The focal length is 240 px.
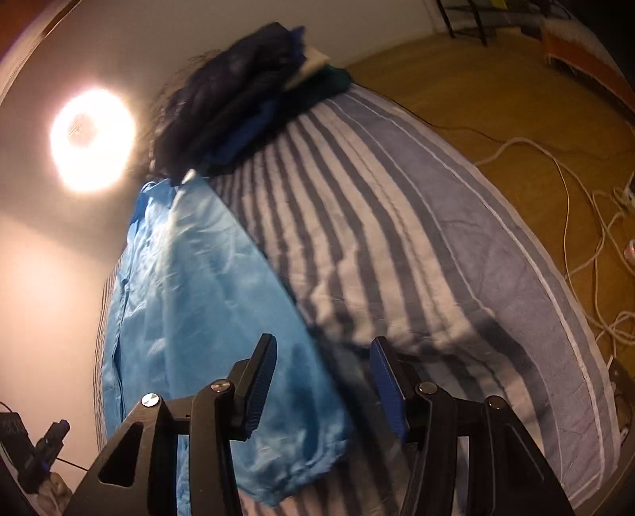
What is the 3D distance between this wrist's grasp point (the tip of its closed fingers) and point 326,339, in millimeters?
38

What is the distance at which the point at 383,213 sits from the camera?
0.184 meters

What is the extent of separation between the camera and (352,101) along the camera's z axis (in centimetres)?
29.1

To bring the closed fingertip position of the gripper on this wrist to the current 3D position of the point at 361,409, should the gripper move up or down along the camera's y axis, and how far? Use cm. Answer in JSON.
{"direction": "down", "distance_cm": 4.7}

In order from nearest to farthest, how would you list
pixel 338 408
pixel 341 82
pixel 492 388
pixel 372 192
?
pixel 492 388, pixel 338 408, pixel 372 192, pixel 341 82

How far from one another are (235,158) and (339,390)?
0.404 metres

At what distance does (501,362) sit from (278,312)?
15.7 cm

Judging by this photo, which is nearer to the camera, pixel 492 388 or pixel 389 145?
pixel 492 388

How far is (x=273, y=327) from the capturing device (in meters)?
0.179

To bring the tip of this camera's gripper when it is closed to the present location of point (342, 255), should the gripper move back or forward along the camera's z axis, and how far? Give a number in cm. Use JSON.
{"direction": "forward", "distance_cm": 5.8}

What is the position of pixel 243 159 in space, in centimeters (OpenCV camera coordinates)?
(-12.3, -19.6, 37.0)

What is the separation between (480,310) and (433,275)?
1.51 inches

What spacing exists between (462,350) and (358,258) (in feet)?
0.318

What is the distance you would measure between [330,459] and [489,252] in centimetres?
16.5

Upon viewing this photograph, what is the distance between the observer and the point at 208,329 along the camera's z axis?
205 millimetres

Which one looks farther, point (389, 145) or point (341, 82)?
point (341, 82)

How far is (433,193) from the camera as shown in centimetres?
16.5

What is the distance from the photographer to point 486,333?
0.109 m

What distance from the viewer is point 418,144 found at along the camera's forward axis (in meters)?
0.200

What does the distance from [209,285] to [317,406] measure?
154 mm

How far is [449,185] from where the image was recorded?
6.36 inches

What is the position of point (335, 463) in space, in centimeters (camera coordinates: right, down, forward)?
(1.2, 12.0, 12.4)

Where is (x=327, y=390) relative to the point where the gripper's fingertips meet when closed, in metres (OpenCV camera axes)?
(0.006, 0.036, 0.015)

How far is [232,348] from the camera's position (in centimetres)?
18.6

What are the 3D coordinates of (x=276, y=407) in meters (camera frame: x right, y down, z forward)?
(-0.028, 0.090, 0.149)

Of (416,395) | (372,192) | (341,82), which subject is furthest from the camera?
(341,82)

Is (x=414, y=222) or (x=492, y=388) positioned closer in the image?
(x=492, y=388)
